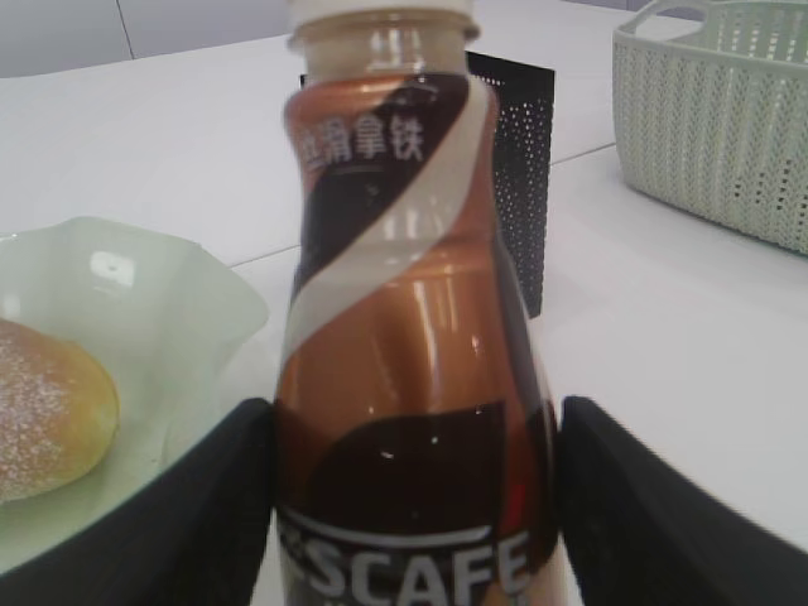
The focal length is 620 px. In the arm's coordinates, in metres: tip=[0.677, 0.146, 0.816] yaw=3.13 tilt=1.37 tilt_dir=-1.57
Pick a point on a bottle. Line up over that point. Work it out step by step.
Bottle: pixel (417, 422)
Spot straight below the gripper: (416, 445)
Gap right in the picture ≈ 0.000 m
Gap up in the picture ≈ -0.018 m (measured in the arm's xy plane; from this camera angle, the point appears above the landing spot)
Picture right, in the arm's axes = (cos(yaw), sin(yaw)) = (cos(3.13), sin(3.13)) = (-1.000, 0.012)
Picture up, in the arm's axes = (-sin(yaw), cos(yaw)) = (-0.012, -1.000)
Move = gap right × picture right + gap up × picture up = 0.000 × (-1.000, 0.012) + (-0.018) × (-0.012, -1.000) = (0.000, 0.018) m
Goal = tip + move = (0.677, 0.146) + (0.000, 0.018) = (0.677, 0.164) m
Length of the move = √(0.000² + 0.018²) = 0.018 m
Lined up already (within 0.02 m)? 0.018 < 0.02, so yes
